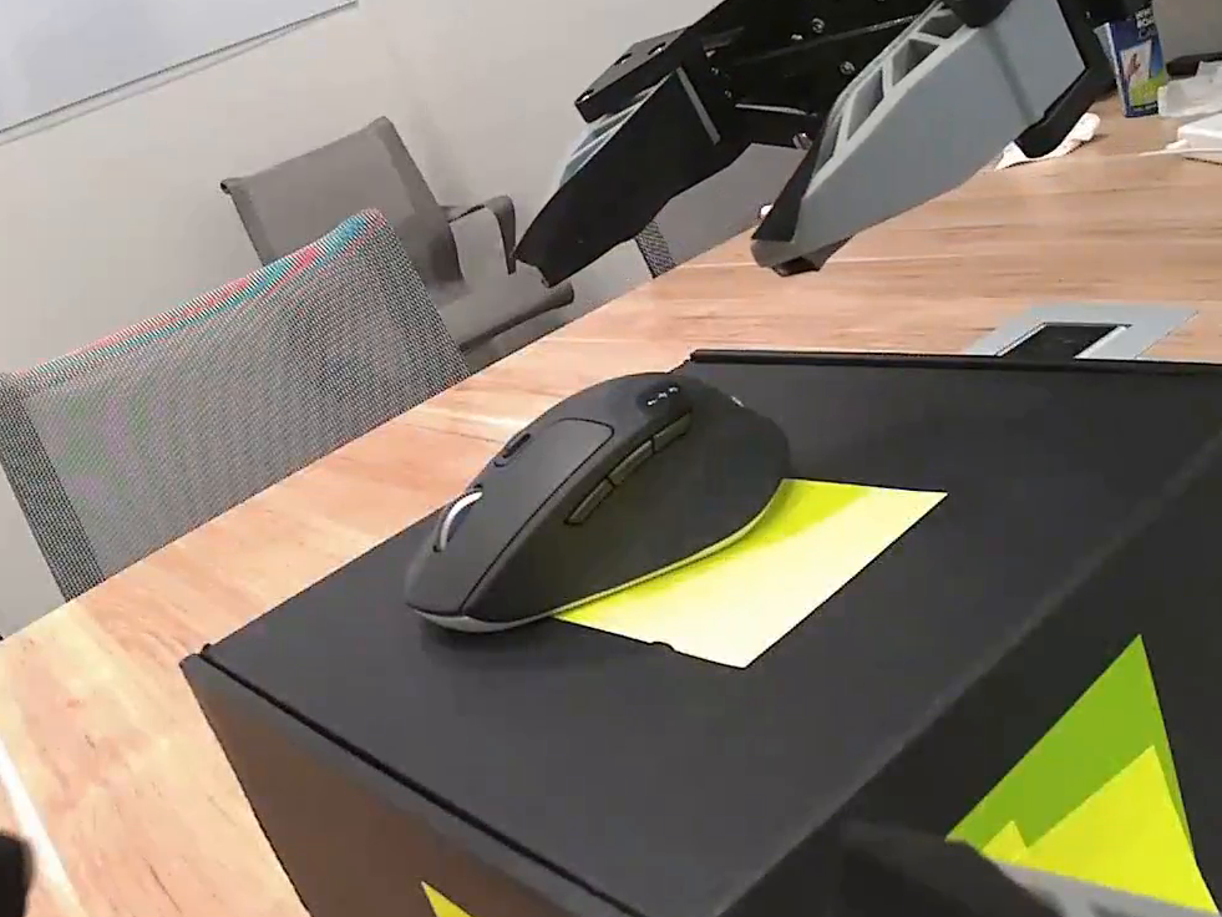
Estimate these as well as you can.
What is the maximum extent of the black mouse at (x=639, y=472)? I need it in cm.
about 10.3 cm
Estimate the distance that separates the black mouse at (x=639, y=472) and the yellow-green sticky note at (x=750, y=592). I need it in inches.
about 1.7 in
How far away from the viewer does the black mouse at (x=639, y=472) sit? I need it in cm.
about 29.9 cm
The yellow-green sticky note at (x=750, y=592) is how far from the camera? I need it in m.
about 0.276 m
